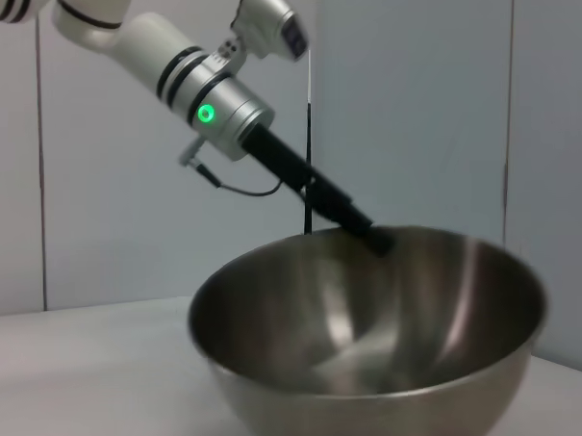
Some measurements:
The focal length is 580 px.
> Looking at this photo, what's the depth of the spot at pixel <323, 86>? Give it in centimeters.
96.2 centimeters
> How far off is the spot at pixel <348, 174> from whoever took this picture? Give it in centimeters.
92.1 centimeters
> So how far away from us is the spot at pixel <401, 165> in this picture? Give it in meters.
0.808 meters
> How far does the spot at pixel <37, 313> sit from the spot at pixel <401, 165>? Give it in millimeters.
539 millimeters
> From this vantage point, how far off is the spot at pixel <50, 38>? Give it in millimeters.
770 millimeters
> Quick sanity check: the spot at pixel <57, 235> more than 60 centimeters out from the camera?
yes
